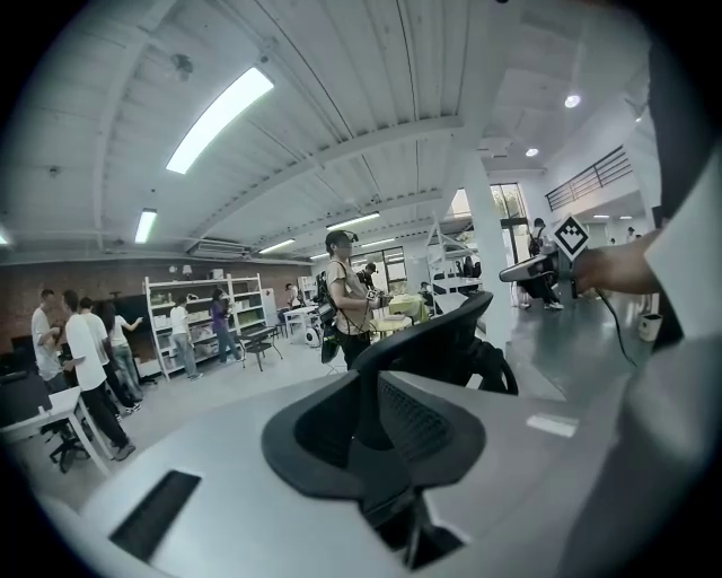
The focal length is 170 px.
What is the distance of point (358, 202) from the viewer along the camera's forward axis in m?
3.538

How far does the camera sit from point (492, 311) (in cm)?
176.5

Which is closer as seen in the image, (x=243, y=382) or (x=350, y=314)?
(x=350, y=314)

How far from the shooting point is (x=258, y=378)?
236.2 centimetres

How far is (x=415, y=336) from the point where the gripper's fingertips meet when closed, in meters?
0.088

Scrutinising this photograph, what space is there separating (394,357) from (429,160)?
3140 mm

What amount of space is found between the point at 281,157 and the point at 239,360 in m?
3.955

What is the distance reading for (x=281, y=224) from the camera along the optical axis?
152.87 inches

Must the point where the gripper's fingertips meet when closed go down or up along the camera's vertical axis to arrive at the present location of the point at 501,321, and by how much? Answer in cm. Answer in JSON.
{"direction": "down", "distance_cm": 35.4}

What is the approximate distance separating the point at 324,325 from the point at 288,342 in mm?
3201

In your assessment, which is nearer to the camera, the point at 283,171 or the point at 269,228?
the point at 283,171

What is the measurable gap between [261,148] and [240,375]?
11.499ft

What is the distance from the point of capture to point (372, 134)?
1.600 meters

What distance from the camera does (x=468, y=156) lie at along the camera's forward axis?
161.4 cm

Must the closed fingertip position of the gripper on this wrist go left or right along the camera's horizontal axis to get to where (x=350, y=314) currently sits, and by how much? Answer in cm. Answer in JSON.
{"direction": "left", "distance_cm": 11.3}

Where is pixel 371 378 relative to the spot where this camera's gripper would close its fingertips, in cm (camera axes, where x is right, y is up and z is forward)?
(0.2, -5.7, 8.2)

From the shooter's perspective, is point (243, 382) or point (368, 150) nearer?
point (368, 150)

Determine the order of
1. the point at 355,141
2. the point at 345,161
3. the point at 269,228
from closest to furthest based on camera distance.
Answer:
the point at 355,141, the point at 345,161, the point at 269,228

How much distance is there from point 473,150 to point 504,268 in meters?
1.528

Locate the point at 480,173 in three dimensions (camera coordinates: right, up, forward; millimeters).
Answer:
(1426, 1403, 1607)

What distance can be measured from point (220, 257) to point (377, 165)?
15.170ft

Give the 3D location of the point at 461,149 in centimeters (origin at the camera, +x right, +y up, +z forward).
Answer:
(125.3, 175.9, 162.8)

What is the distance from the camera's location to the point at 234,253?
159.46 inches

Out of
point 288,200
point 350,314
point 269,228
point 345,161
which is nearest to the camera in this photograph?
point 350,314

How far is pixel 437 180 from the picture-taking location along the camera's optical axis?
2.893 metres

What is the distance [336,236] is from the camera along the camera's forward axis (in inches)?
57.86

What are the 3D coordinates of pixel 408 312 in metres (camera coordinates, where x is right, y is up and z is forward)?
(0.775, -0.413, 2.818)
